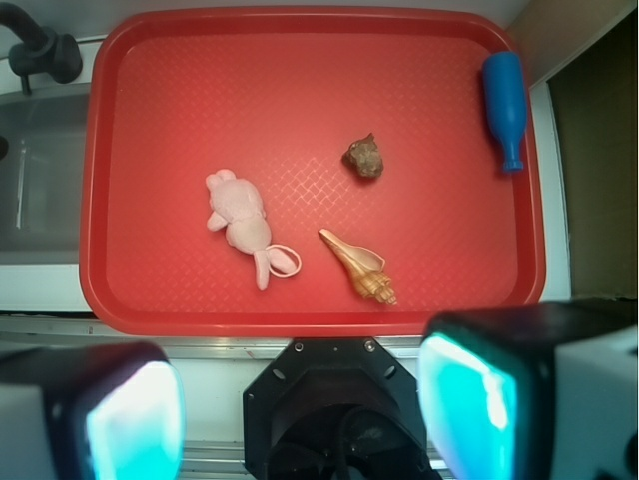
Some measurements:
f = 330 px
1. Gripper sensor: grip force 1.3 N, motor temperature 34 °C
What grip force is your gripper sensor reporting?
1.3 N
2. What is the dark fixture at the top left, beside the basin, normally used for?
It is a faucet, used for running water into the sink.
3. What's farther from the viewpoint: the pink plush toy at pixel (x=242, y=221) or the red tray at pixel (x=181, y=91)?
the red tray
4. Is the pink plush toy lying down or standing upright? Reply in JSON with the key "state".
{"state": "lying down"}
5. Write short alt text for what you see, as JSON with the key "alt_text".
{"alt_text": "A red tray beside a sink, holding a pink plush toy, two shells and a blue bottle, seen from above a robot gripper."}
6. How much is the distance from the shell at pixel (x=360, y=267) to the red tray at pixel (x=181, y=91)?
0.229 metres
